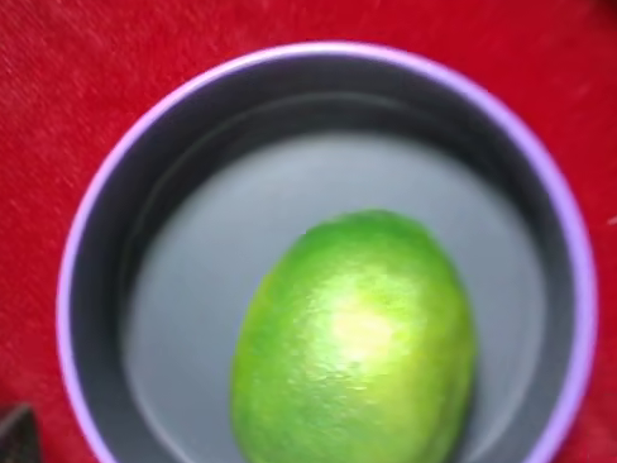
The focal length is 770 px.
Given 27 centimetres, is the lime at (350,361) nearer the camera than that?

Yes.

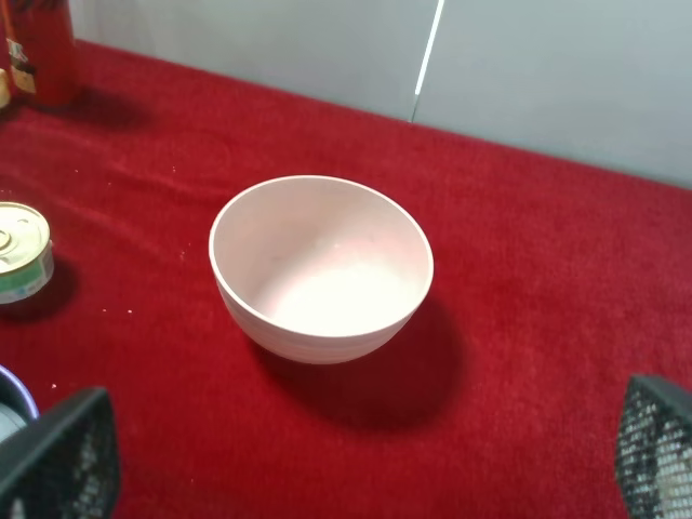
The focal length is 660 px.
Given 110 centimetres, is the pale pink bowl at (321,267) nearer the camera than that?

Yes.

